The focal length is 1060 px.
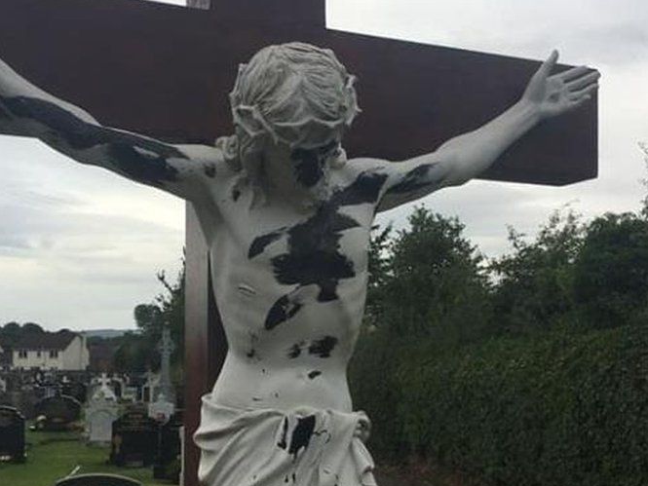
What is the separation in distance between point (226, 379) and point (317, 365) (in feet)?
0.80

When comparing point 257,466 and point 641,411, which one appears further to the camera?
point 641,411

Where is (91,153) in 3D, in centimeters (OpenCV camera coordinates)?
(-61, -24, 278)

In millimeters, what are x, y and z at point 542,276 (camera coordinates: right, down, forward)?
(4207, 638, 20593)

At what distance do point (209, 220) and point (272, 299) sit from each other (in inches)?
11.9

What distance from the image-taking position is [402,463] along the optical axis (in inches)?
774

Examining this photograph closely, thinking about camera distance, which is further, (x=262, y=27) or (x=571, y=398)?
(x=571, y=398)

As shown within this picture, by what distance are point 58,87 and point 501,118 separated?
4.65ft

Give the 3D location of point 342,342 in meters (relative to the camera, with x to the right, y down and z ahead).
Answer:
(0.05, 0.26, 2.83)

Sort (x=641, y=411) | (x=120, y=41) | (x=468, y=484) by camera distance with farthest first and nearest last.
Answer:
(x=468, y=484) → (x=641, y=411) → (x=120, y=41)

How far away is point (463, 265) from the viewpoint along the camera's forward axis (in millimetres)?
22802

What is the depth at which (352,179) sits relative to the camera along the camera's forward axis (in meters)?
2.94

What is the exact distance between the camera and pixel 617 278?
57.1 ft

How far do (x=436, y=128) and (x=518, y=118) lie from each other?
27cm

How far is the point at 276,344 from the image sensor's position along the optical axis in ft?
9.07

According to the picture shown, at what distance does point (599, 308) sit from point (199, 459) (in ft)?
49.8

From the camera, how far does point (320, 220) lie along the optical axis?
2.82 meters

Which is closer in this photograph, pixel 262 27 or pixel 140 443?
pixel 262 27

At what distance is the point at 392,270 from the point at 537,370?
11.1m

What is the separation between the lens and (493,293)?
20.7 meters

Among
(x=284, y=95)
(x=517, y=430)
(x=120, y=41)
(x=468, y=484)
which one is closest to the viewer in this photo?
(x=284, y=95)

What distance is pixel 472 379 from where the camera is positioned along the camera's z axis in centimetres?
1579

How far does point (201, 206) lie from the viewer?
9.42 feet
